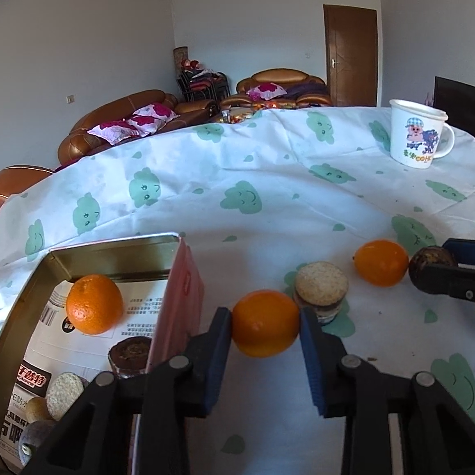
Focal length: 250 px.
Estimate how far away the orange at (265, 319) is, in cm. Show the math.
Actual span ≈ 3.3 cm
Opposite edges: (265, 289), (265, 357)
Span in pixels = 357 - 289 = 68 px
Depth = focal length · actual span / span in pixels = 250 · 3.3 / 68 = 12.1 cm
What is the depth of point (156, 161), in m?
0.30
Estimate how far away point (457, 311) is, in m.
0.14
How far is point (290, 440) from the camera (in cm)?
10.2
